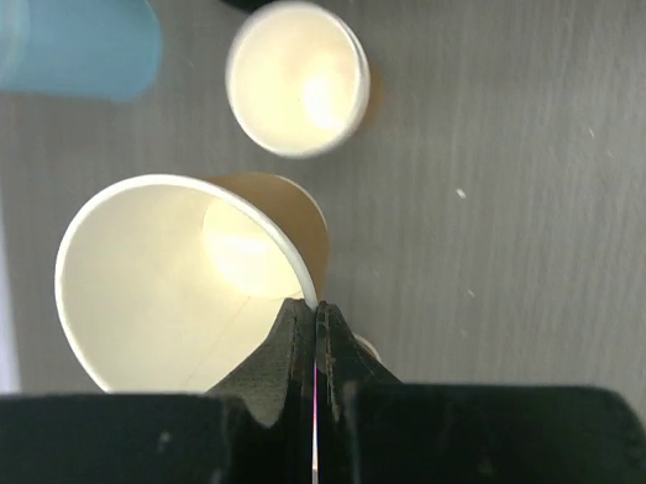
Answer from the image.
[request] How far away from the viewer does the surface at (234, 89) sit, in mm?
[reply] 304mm
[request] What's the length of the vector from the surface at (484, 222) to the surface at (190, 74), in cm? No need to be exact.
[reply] 28cm
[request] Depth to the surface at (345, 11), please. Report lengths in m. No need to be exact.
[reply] 0.37m
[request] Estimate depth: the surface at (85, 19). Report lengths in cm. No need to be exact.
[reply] 36cm
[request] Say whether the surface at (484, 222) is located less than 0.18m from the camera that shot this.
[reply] No
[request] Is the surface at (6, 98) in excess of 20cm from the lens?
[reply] Yes
